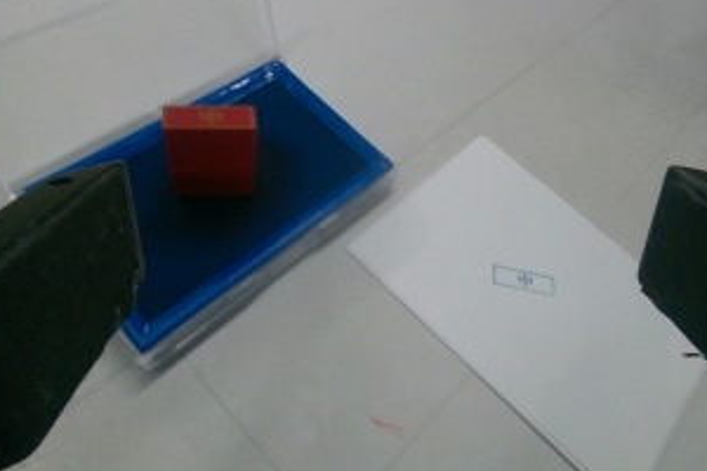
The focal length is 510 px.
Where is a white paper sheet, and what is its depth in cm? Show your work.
Pixel: (489, 257)
Endpoints: (419, 187), (671, 428)
Span in pixels = √((671 − 419)² + (428 − 187)²) = 349 px
Real span ≈ 15.1 cm
Distance = focal length × real span / span in pixels = 510 × 15.1 / 349 = 22.1 cm
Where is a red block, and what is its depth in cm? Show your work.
Pixel: (210, 133)
Endpoints: (166, 150), (255, 150)
Span in pixels = 255 − 166 = 89 px
Real span ≈ 3.2 cm
Distance = focal length × real span / span in pixels = 510 × 3.2 / 89 = 18.3 cm
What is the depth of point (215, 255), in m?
0.20
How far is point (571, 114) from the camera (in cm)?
30.4
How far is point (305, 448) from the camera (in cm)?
18.4
